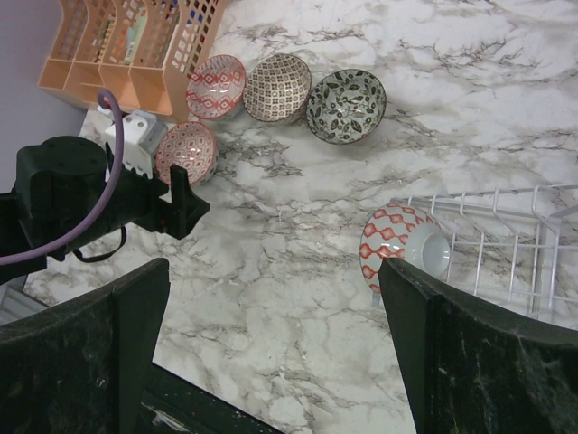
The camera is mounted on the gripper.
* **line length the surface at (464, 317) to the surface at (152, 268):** 4 inches
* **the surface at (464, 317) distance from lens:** 3 inches
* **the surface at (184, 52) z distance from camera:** 25 inches
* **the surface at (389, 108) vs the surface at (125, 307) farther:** The surface at (389, 108)
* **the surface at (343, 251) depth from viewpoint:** 21 inches
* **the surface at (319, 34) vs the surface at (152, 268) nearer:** The surface at (152, 268)
